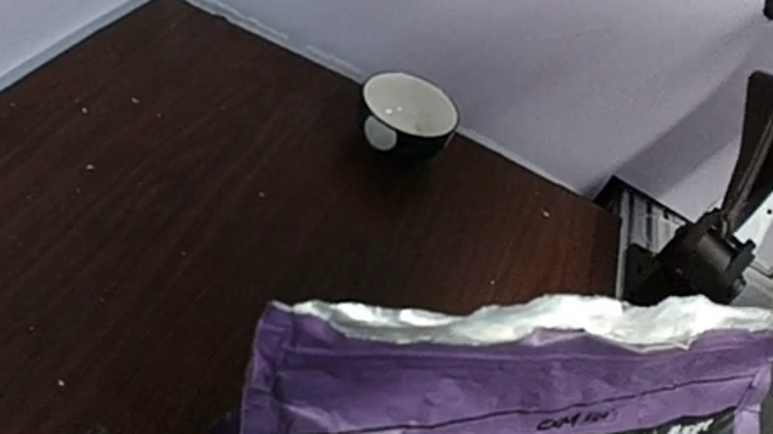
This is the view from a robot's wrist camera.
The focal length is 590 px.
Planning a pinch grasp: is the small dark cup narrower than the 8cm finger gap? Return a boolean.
false
